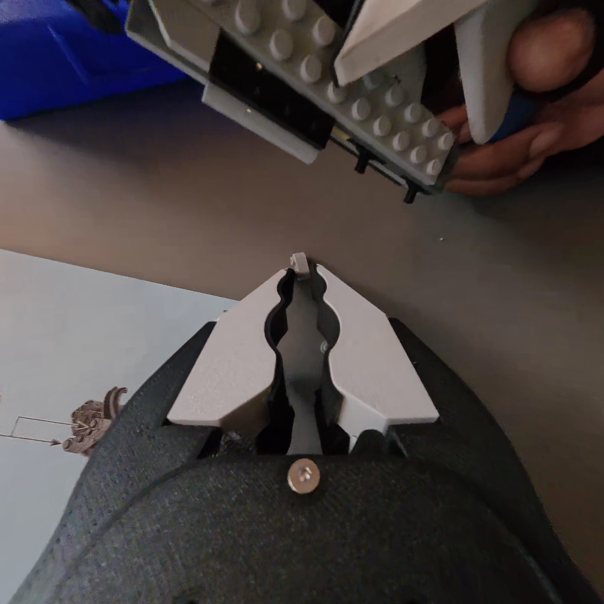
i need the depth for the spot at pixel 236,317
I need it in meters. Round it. ~0.10 meters
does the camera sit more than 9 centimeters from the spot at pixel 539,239 Yes
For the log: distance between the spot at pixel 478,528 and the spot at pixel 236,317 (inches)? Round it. ~3 inches
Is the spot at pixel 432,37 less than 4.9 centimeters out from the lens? No
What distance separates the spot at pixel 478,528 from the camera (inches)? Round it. ~2 inches
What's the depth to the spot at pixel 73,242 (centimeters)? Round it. ~14 centimeters
